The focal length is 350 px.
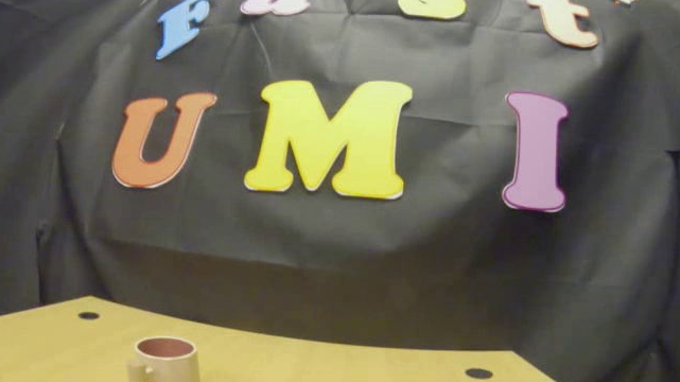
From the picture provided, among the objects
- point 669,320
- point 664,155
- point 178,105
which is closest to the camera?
point 669,320

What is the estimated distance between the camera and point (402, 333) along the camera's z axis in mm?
668

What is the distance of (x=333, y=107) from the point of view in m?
0.808

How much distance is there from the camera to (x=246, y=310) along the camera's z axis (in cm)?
71.3

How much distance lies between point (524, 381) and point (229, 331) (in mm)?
629

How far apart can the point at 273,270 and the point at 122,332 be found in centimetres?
38.3

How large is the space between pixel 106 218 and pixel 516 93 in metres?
1.124

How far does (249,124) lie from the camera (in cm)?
83.3

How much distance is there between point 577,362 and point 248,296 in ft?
2.663

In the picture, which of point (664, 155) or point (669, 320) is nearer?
point (669, 320)

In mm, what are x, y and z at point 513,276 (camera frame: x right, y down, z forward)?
(378, 202, 648)

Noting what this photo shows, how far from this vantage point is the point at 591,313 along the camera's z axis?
57.9 cm

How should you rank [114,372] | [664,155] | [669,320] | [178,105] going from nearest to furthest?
1. [114,372]
2. [669,320]
3. [664,155]
4. [178,105]

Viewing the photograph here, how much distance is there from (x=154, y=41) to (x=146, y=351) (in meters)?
1.196

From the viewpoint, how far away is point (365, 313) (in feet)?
2.243

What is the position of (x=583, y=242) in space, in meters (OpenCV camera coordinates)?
(0.550, 0.109, 0.619)

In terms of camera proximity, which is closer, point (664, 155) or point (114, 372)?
point (114, 372)

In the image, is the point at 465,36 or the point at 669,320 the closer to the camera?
the point at 669,320

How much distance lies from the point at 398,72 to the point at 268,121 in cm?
34.6

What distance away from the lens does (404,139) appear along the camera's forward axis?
0.749 metres

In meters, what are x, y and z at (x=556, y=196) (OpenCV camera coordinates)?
(0.471, -0.005, 0.641)

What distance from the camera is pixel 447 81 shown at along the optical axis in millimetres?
776

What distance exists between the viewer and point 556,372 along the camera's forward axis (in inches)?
22.60
